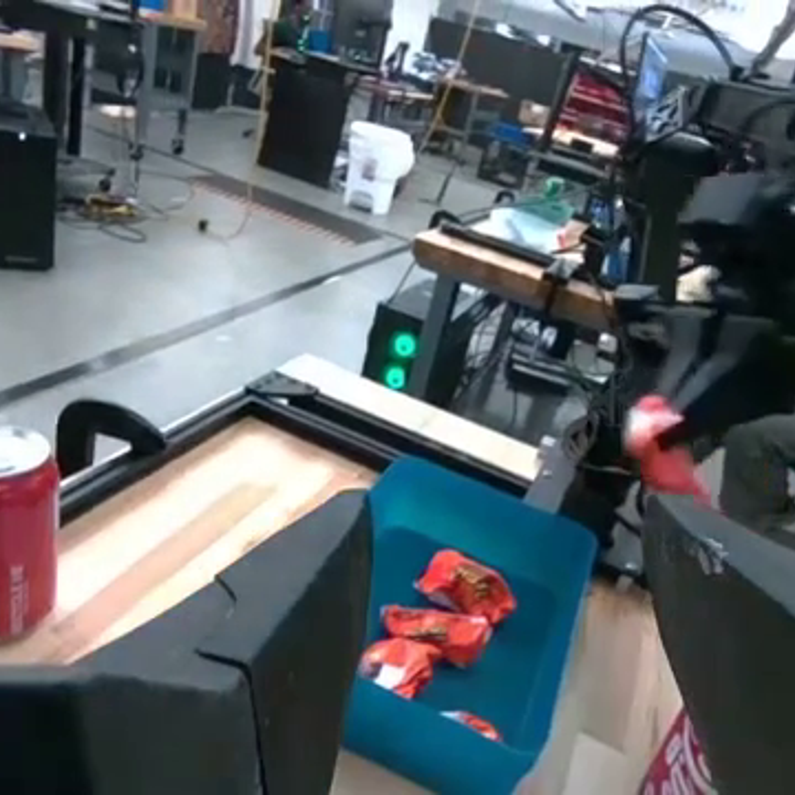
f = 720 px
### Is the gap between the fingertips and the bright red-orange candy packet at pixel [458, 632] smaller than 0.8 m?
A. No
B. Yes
B. Yes

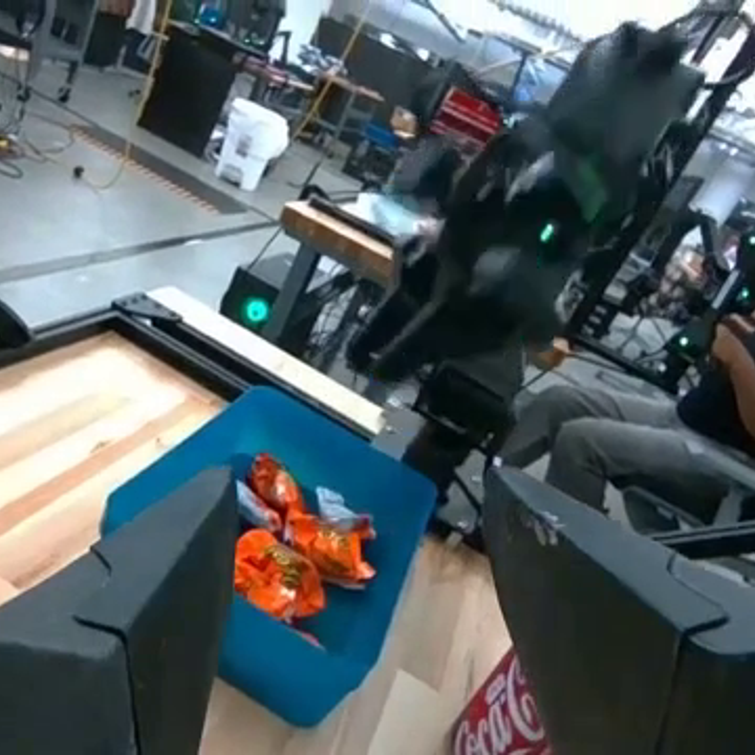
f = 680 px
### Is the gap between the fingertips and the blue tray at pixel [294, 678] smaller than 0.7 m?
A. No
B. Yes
B. Yes

